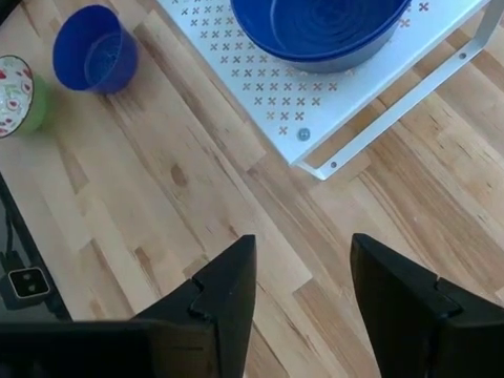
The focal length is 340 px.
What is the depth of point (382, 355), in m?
0.082
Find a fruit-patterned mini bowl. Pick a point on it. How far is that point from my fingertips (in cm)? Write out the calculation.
Where the fingertips would meet: at (308, 248), depth ~ 10.9 cm
Fruit-patterned mini bowl: at (11, 89), depth ~ 52.2 cm
Forward = object depth - fingertip depth = 52.2 - 10.9 = 41.3 cm
Right of the fingertips ~ -42.2 cm
Down from the fingertips ~ -17.5 cm
Total distance = sqrt(forward**2 + right**2 + down**2) = sqrt(41.3**2 + (-42.2)**2 + (-17.5)**2) = 61.6 cm
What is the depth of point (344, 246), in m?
0.365
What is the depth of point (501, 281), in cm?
31.6
